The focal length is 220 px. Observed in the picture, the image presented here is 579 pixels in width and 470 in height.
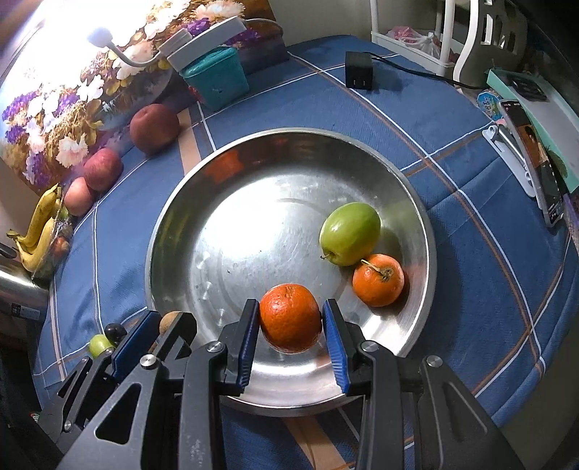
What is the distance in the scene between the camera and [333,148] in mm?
179

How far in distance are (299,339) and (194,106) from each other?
0.389m

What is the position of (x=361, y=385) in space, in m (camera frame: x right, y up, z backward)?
(0.026, -0.048, -0.064)

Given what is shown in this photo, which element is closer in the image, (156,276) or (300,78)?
(156,276)

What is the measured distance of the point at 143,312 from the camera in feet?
0.633

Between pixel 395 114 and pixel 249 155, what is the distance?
183 mm

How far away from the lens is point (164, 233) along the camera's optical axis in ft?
0.604

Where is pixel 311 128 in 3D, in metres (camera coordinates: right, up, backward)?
(0.020, 0.109, -0.180)

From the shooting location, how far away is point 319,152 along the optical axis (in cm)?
18.8

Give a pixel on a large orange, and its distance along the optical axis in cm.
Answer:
(290, 317), 10.5 cm

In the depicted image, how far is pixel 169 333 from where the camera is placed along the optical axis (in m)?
0.105

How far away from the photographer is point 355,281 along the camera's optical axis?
0.147 metres

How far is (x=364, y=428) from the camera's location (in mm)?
46

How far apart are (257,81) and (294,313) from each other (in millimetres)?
360

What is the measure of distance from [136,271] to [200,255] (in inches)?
3.66

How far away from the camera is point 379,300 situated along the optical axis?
0.444ft

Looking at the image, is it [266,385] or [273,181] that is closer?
[266,385]

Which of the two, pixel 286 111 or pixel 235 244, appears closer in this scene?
pixel 235 244
